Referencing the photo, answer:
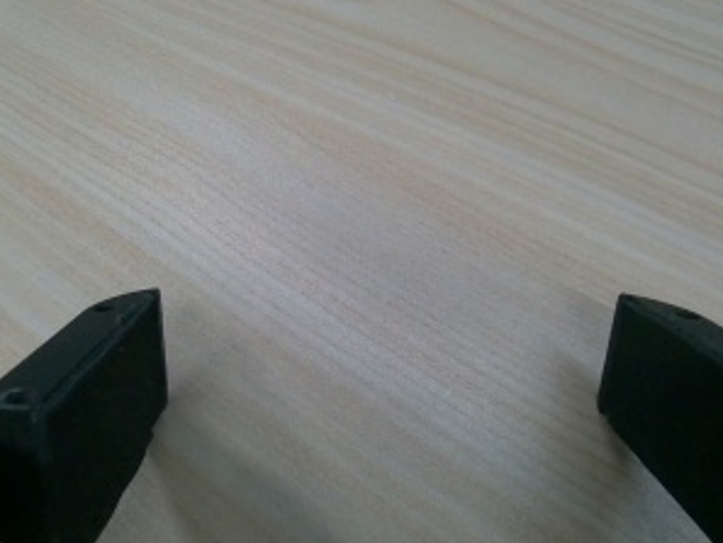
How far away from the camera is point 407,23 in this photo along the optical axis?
6.17 inches

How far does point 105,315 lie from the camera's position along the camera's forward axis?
2.89 inches

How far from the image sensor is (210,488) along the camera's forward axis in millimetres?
94

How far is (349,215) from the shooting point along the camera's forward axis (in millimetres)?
124

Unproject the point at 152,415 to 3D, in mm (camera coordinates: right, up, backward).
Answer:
(-34, -23, -84)

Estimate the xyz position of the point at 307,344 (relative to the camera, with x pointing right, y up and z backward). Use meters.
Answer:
(-0.011, -0.015, -0.108)

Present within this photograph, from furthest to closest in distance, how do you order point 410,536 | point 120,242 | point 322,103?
1. point 322,103
2. point 120,242
3. point 410,536

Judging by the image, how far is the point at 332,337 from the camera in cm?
10.9

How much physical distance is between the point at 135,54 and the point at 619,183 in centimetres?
13.3

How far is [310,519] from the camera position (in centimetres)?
9.3

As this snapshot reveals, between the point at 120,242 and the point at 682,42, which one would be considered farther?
the point at 682,42

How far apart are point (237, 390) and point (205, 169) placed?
0.057 m

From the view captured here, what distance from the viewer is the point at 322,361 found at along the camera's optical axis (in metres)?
0.107

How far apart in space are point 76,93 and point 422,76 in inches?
3.69

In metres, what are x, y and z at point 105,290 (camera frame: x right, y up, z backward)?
(-0.056, -0.004, -0.112)

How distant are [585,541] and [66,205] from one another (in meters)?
0.129

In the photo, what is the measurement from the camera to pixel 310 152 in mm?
132

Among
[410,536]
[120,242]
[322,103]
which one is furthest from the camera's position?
[322,103]

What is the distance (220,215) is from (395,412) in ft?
0.196

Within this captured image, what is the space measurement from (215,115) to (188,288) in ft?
0.165

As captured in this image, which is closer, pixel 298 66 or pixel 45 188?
pixel 45 188

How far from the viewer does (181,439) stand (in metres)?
0.098

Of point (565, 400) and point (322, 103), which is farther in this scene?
point (322, 103)
